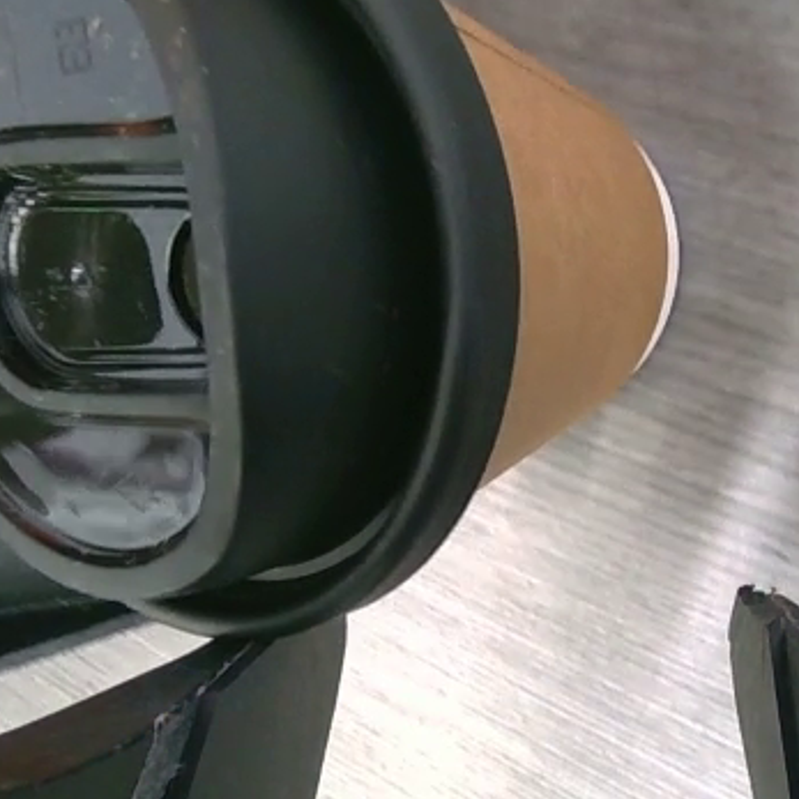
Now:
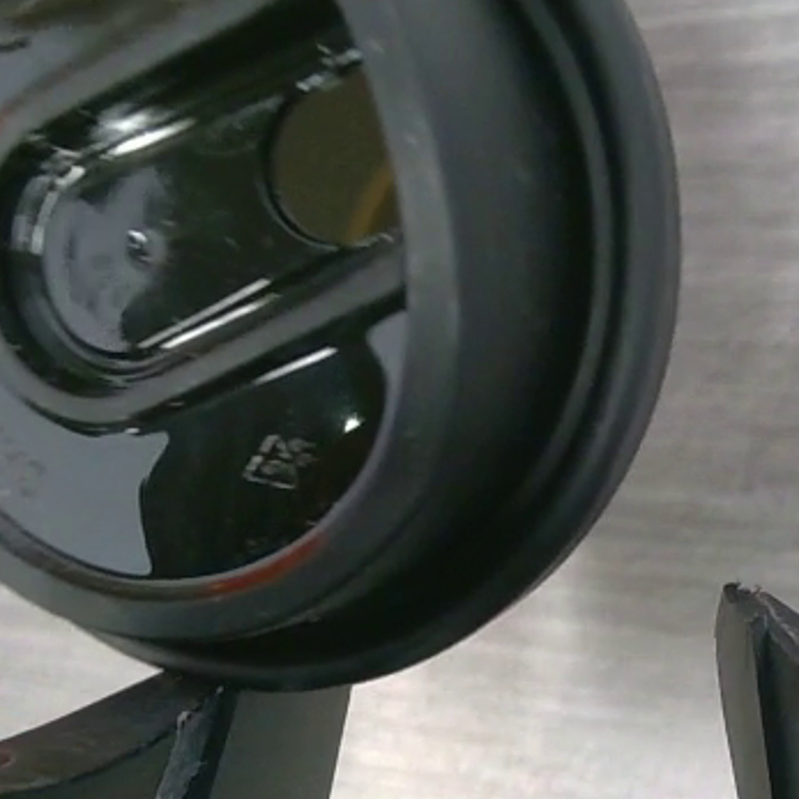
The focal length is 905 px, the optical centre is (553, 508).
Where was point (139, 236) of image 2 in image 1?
moved
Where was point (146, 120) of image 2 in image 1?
moved
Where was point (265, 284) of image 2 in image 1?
moved
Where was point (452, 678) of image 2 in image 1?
hidden
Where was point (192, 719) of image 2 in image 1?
on the gripper
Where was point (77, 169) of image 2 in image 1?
moved
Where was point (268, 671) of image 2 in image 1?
on the gripper
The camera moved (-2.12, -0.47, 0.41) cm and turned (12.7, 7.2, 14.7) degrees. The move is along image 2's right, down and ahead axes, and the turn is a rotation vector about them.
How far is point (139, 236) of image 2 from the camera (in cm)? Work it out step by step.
Same point in image 1: it moved, so can't triangulate
Estimated depth ≈ 9.1 cm
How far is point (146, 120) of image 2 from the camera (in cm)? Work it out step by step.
Same point in image 1: it moved, so can't triangulate
Estimated depth ≈ 8.8 cm
